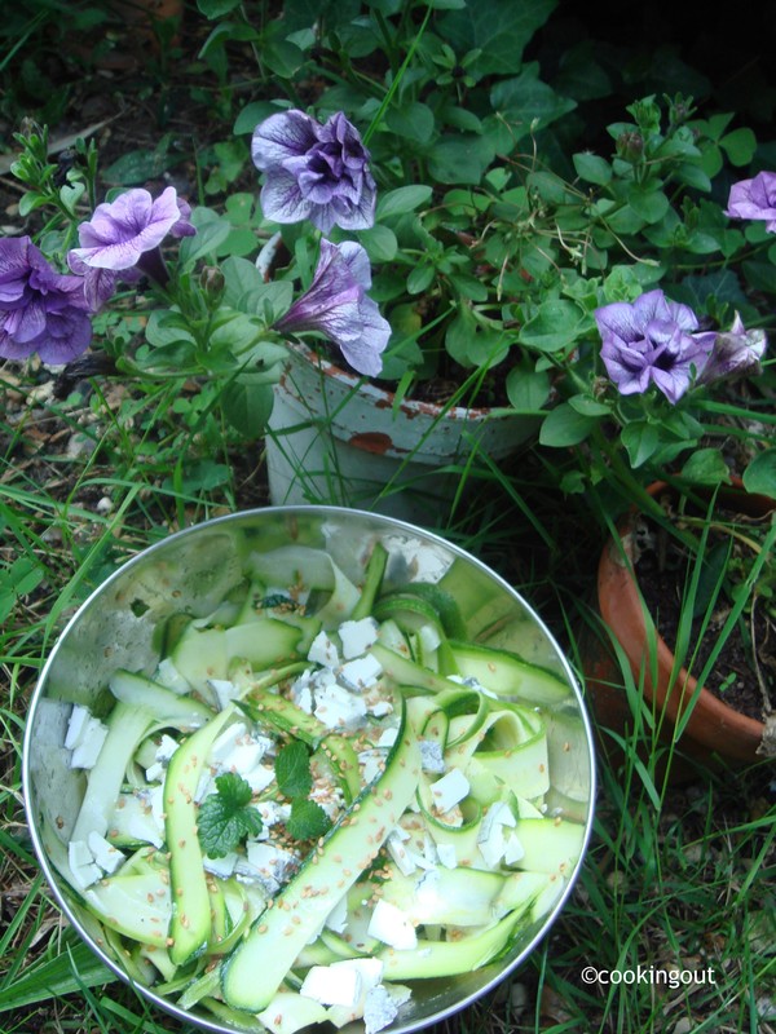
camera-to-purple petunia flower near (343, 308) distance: 62.6 cm
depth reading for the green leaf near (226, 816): 66.1 cm
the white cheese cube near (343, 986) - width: 2.2 cm
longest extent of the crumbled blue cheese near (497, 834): 2.7 cm
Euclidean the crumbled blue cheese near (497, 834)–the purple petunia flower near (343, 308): 22.0 cm
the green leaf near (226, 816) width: 2.6 cm
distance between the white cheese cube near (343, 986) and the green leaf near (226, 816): 8.3 cm
